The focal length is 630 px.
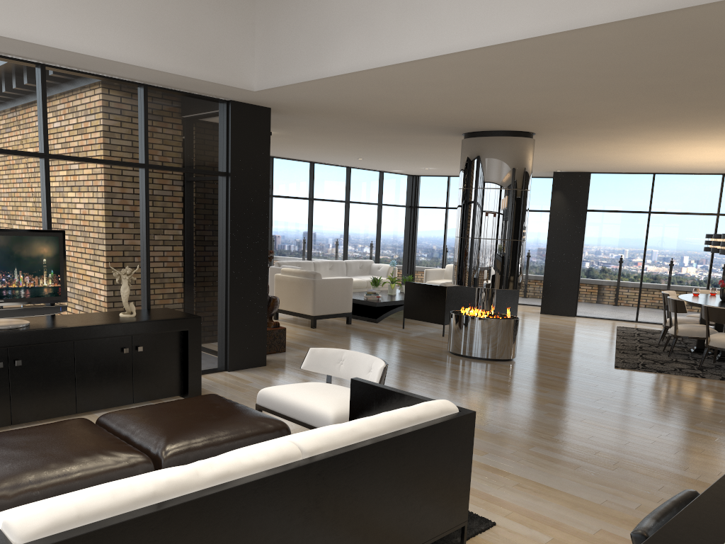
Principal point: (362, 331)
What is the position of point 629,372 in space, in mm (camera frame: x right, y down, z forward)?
(3173, 480, 7439)

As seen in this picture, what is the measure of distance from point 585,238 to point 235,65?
840 centimetres

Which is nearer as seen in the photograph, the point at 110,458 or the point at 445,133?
the point at 110,458

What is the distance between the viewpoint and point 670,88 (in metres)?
4.83

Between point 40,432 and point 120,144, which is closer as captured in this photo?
point 40,432

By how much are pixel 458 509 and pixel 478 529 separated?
1.48 feet

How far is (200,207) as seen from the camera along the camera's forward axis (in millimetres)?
6169

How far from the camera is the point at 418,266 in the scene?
14550 mm

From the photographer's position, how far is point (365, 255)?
13.6m

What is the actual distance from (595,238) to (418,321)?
4.03m

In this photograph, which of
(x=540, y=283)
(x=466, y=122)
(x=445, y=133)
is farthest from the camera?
(x=540, y=283)

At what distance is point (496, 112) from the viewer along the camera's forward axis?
618 cm

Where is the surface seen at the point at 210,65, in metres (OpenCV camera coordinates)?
(-1.29, -2.27, 5.32)

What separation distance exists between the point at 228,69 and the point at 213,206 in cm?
136

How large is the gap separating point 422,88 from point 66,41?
273cm

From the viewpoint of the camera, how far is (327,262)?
12.3m

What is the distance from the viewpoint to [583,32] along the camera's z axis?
3.60m

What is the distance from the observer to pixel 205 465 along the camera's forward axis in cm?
205

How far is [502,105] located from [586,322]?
21.5ft

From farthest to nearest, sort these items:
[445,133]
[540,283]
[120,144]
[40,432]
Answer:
[540,283], [445,133], [120,144], [40,432]

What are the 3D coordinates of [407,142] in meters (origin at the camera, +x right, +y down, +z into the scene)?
(0.63, -2.63, 8.70)

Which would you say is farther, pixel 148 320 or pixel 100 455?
pixel 148 320

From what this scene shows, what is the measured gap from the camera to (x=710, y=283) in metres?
11.2
